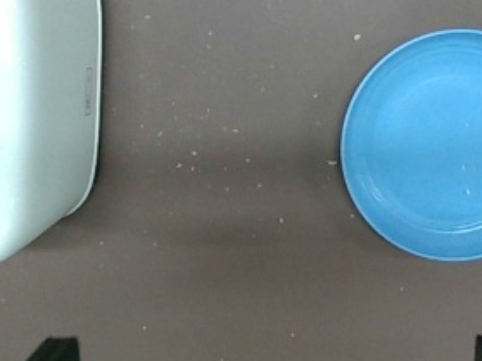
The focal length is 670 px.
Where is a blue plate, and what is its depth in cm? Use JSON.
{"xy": [455, 144], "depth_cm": 58.1}
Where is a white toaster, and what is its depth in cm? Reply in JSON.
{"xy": [25, 92], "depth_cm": 41.6}
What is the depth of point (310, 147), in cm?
58.3
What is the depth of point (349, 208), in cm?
59.1
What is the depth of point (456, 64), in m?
0.57
